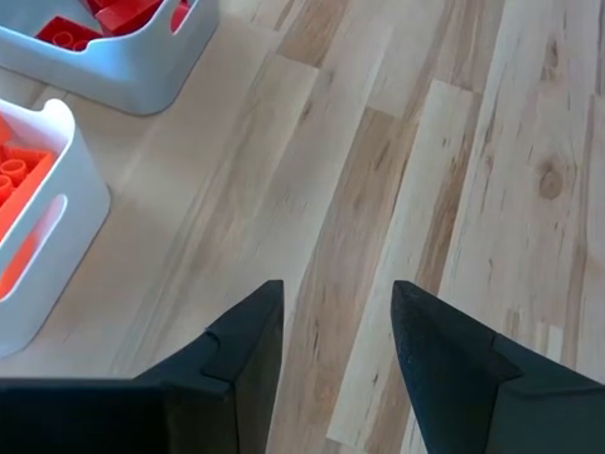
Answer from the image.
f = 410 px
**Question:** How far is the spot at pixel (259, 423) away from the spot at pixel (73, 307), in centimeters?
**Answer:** 21.5 centimeters

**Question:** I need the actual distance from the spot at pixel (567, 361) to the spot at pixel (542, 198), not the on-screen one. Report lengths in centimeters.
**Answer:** 11.5 centimeters

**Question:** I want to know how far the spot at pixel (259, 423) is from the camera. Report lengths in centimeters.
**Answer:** 7.4 centimeters

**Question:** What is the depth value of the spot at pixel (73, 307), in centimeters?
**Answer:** 24.5 centimeters

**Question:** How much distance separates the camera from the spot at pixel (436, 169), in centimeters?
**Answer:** 30.0 centimeters

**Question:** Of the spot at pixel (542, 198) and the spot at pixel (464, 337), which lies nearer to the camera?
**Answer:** the spot at pixel (464, 337)

